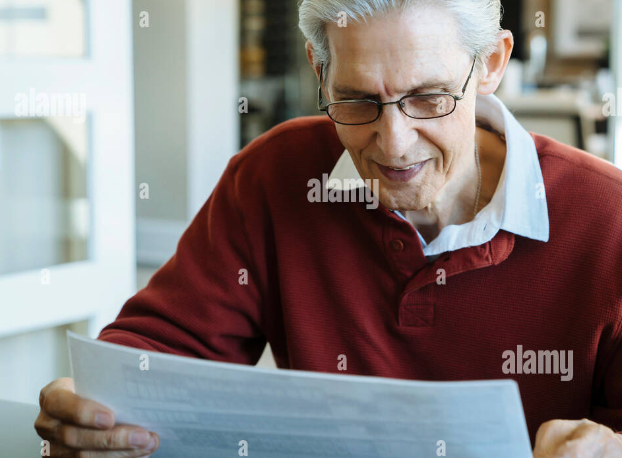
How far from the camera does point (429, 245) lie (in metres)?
1.05

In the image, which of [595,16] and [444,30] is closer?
[444,30]

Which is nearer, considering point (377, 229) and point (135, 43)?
point (377, 229)

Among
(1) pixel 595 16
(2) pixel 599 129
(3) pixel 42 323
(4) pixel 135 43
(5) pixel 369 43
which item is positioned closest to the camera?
(5) pixel 369 43

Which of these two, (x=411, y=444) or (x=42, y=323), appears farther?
(x=42, y=323)

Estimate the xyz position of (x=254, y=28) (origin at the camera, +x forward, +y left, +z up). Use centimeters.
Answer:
(552, 38, 133)

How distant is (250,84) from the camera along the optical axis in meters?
5.40

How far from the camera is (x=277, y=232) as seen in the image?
1.15 m

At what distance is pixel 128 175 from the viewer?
2.36 m

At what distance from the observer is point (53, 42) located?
89.8 inches

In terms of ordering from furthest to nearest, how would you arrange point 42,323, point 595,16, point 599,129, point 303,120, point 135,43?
1. point 595,16
2. point 599,129
3. point 135,43
4. point 42,323
5. point 303,120

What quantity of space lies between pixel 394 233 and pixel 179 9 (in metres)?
3.16

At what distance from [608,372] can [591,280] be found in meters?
0.11

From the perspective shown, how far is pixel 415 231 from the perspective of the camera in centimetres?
105

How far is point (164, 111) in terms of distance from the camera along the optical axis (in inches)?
161

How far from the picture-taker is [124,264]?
239 cm

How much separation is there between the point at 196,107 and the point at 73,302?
1.92 metres

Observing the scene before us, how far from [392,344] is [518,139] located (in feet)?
1.02

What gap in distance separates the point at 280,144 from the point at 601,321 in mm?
528

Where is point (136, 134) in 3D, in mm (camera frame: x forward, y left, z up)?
(4154, 869, 471)

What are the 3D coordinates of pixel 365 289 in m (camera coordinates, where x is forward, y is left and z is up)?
(1.08, -0.07, -0.08)

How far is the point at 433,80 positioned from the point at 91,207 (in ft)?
5.16

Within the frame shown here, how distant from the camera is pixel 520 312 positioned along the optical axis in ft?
3.35
